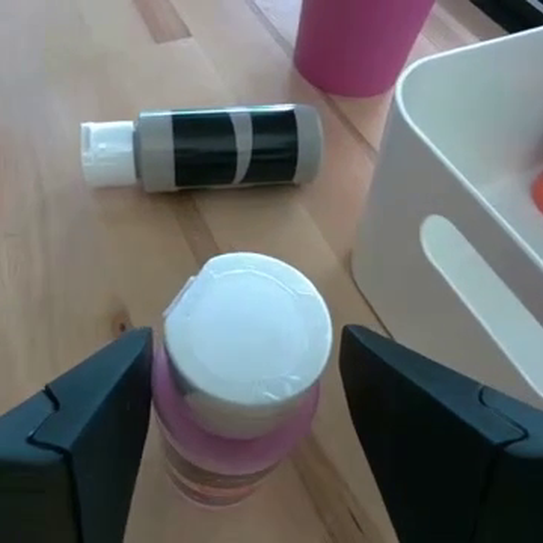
- Imagine walking toward the camera from a point far beyond both objects along its line of sight. Which would you reach first, the grey bottle at (207, 150) or the white cap at (240, 355)?
- The grey bottle.
- Suppose a cable pulls the grey bottle at (207, 150) and the white cap at (240, 355) toward the lens at the same speed. Does the grey bottle at (207, 150) arrive first?
- No.
- After applying np.flipud to the image, which would appear higher, the white cap at (240, 355) or the grey bottle at (207, 150)?
- The white cap.
- Does dragging the white tray at (456, 272) rightward take it away from the middle of the image?
- Yes.
